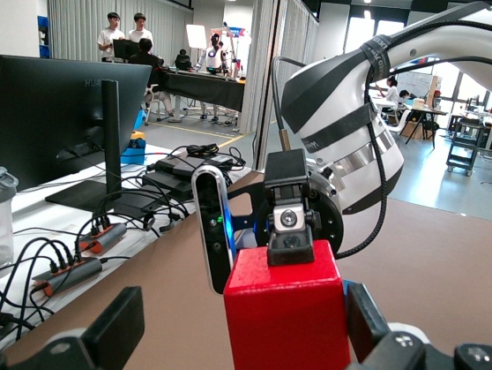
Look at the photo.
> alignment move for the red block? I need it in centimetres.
The move is 1.9 cm to the right and 0.8 cm down.
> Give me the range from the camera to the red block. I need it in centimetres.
Roughly 15.3 cm from the viewpoint.
